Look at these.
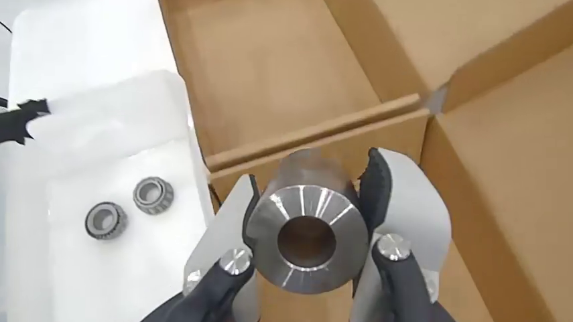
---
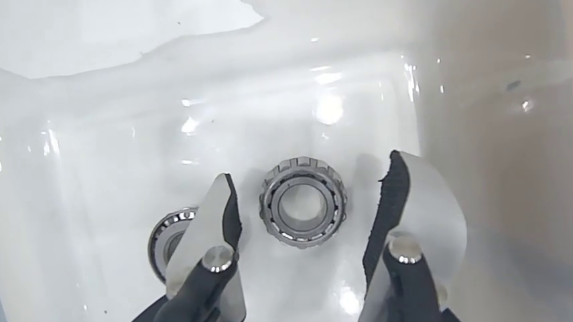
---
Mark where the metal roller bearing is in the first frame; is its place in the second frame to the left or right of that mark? right
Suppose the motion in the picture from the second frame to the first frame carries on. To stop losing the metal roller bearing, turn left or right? left
